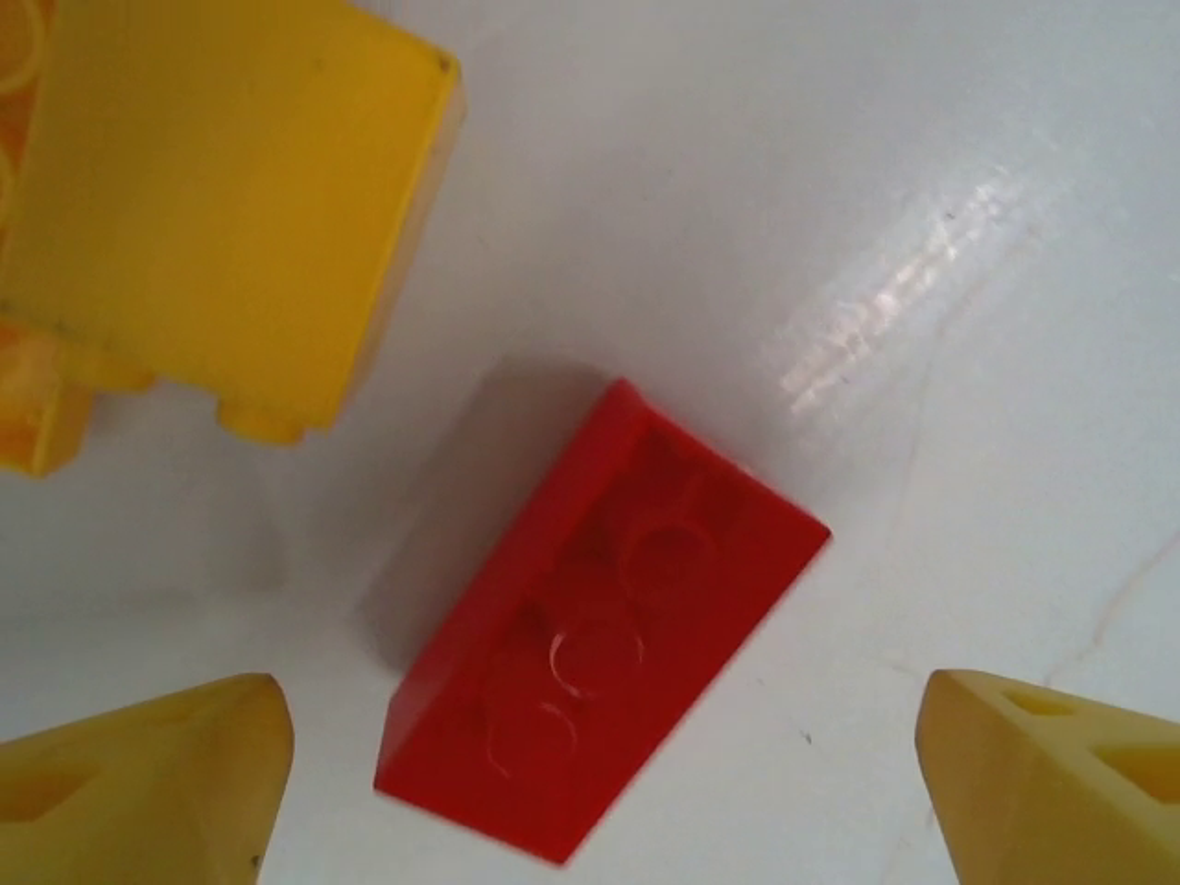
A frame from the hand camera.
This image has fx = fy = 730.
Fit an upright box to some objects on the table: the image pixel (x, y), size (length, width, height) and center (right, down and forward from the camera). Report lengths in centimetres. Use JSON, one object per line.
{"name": "red toy brick", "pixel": [644, 559], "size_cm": [6.3, 3.2, 2.3], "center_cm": [-0.1, 2.5, 10.7]}

